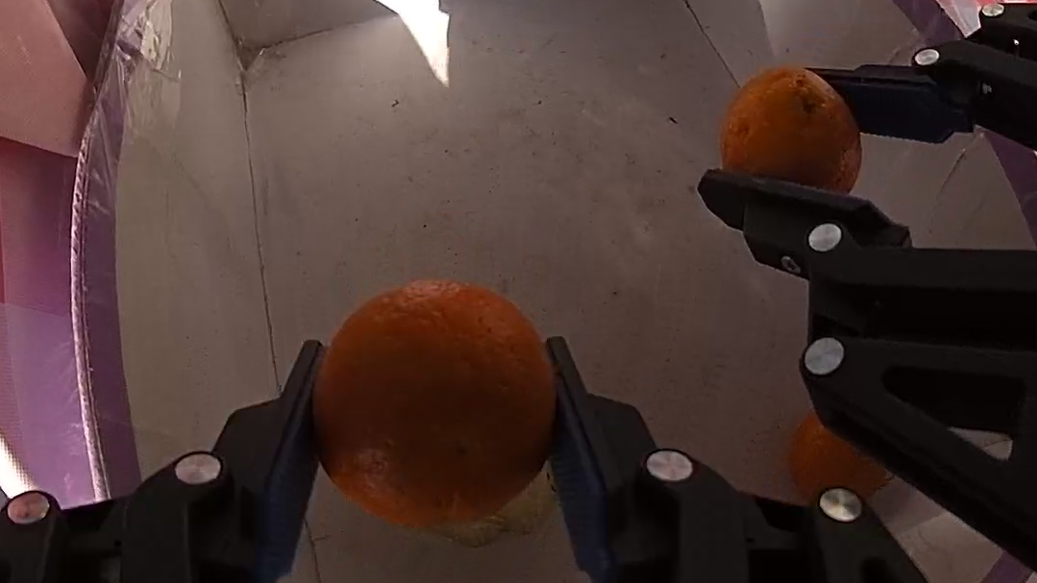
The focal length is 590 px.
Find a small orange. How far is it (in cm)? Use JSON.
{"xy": [436, 387], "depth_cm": 8.8}
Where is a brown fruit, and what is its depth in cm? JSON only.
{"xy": [821, 461], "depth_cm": 16.1}
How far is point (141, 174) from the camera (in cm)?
15.0
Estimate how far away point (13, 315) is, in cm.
10.6
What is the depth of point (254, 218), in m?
0.25
